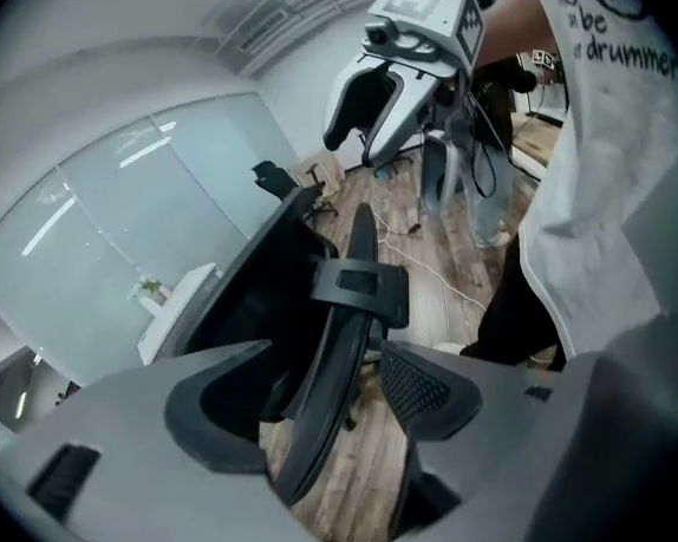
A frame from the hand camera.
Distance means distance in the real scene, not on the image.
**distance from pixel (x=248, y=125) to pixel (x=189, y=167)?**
1.28 metres

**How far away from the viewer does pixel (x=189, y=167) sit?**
1.33 metres

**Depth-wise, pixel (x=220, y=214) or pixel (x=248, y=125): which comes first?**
pixel (x=220, y=214)

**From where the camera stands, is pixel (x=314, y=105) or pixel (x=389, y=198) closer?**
pixel (x=389, y=198)

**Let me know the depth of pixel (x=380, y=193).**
2.11 metres

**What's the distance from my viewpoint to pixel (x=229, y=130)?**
1.72 metres

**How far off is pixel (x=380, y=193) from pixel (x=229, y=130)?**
2.20 metres

